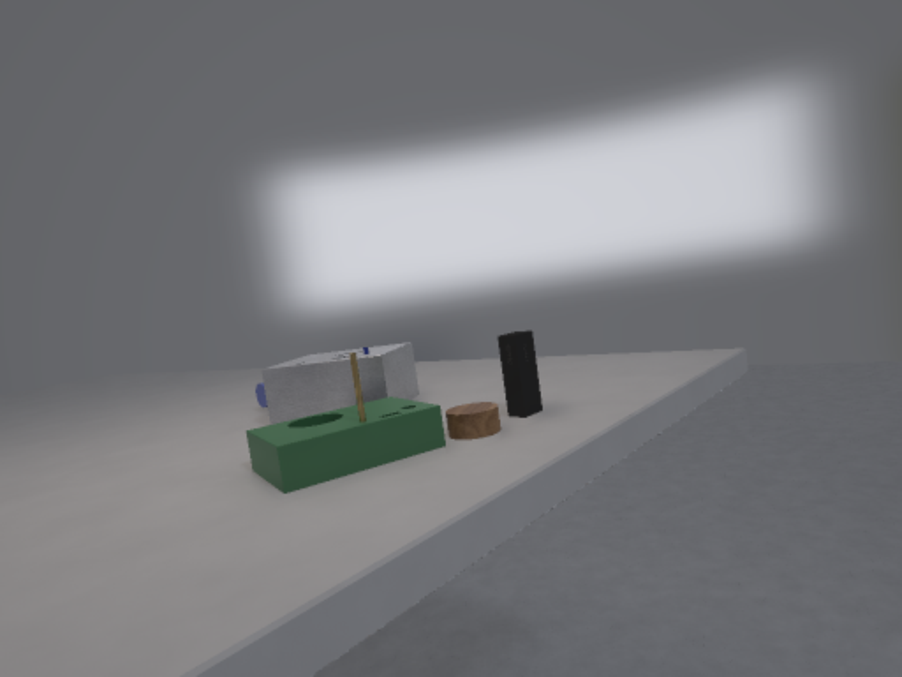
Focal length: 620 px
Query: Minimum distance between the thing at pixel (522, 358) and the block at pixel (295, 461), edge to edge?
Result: Approx. 0.08 metres
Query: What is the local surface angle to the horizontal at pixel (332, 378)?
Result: Approx. 90°
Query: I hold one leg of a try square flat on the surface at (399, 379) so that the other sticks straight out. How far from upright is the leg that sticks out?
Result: Approx. 90°
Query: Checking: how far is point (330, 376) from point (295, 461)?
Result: Approx. 0.22 metres
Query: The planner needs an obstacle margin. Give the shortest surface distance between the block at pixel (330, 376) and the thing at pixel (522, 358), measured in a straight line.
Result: Approx. 0.14 metres
